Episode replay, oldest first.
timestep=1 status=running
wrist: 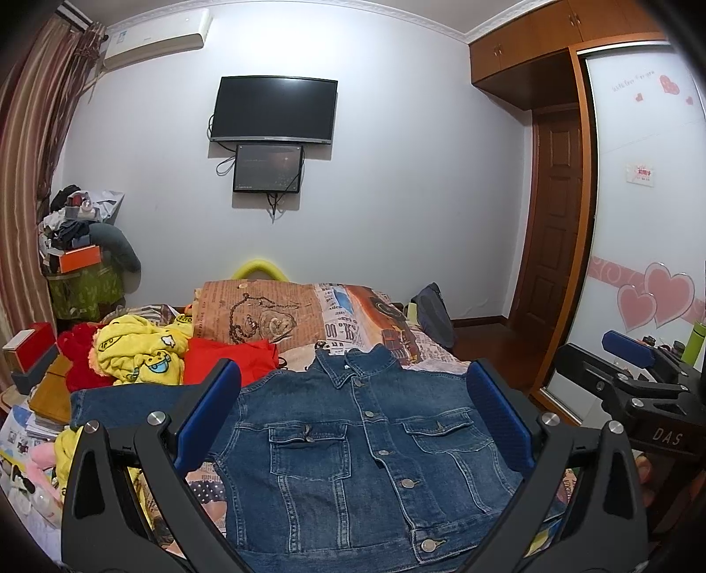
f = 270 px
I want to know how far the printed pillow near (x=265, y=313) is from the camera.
0.81 m
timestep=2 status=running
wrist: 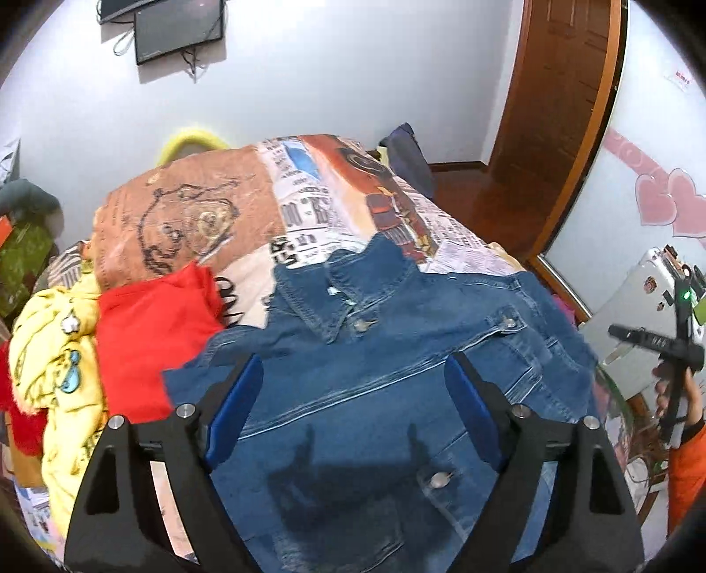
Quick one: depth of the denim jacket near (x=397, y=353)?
0.29 m
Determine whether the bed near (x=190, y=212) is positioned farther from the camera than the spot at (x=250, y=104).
nope
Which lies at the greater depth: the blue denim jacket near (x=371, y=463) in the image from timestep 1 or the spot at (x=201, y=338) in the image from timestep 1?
the spot at (x=201, y=338) in the image from timestep 1
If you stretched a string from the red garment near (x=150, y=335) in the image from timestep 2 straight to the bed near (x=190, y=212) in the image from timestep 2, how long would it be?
0.27 m
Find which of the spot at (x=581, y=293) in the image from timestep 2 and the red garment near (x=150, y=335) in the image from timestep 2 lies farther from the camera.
the spot at (x=581, y=293) in the image from timestep 2
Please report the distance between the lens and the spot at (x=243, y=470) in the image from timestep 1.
0.29 m
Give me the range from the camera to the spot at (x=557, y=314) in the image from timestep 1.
1.62 m
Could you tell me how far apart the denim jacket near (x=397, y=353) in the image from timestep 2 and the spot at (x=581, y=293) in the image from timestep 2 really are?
1.25 m
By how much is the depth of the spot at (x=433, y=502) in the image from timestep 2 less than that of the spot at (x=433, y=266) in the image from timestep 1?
1.75 m
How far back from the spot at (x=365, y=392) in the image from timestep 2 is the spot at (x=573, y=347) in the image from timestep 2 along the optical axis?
0.04 m
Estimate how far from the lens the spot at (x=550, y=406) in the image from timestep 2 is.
0.23 m
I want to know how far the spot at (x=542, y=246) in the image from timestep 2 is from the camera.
1.10 m
